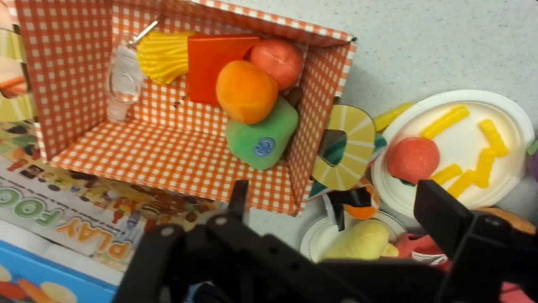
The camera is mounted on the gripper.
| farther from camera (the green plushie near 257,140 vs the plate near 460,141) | The plate. |
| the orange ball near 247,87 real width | 5.6 cm. |
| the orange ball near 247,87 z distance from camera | 26.5 cm. |
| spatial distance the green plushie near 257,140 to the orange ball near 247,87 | 6.3 cm. |
